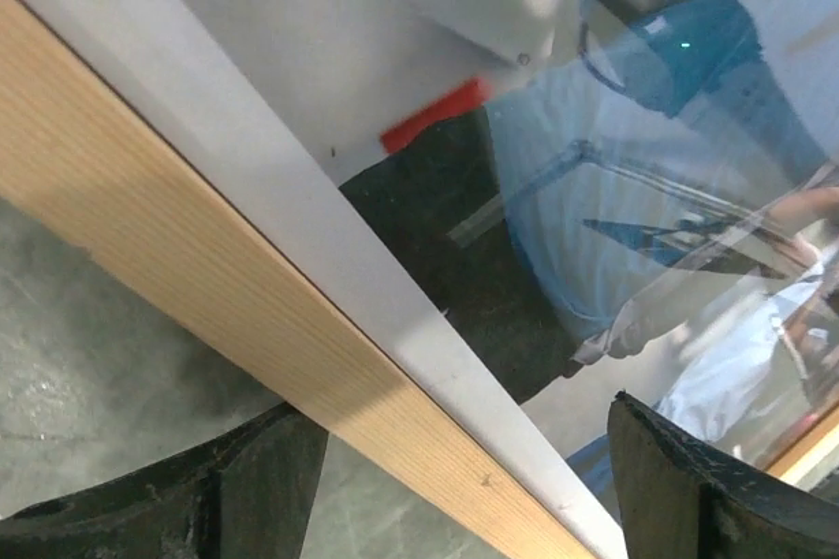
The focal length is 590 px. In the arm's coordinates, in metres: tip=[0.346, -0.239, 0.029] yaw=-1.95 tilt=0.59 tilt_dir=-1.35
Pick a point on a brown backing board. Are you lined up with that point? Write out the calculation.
Brown backing board: at (17, 110)
Where the gripper would land: (448, 382)
Error right in the image ≈ -0.069 m
Error up in the image ≈ 0.077 m
Image right, in the arm's axes = (cos(yaw), sin(yaw)) = (cos(-1.95), sin(-1.95)) = (-0.370, -0.929)
Image up, in the arm's axes = (-sin(yaw), cos(yaw)) = (0.929, -0.370)
Move = error right * image right + error up * image up = -0.069 * (-0.370, -0.929) + 0.077 * (0.929, -0.370) = (0.097, 0.036) m
Target = tip + move = (0.346, -0.239) + (0.097, 0.036) = (0.443, -0.203) m
Length of the move = sqrt(0.097^2 + 0.036^2) = 0.103 m
Lined up (within 0.02 m)? 0.103 >= 0.02, so no
